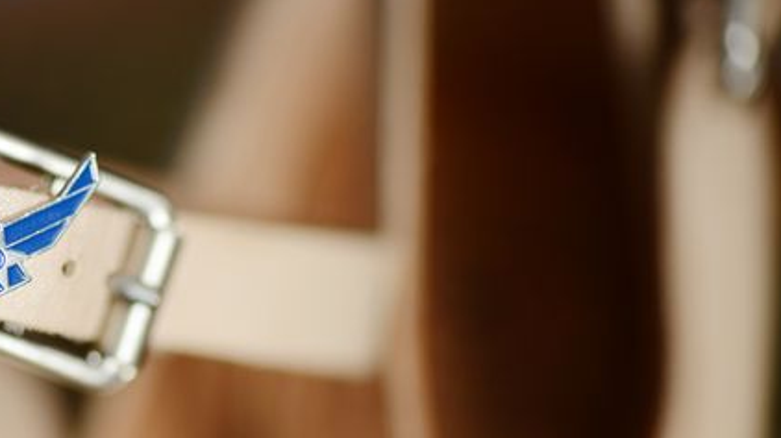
**How far off is the metal hardware located at <126, 285> from whoever took this picture, in millimetres? A rough figure will do.**
141 millimetres

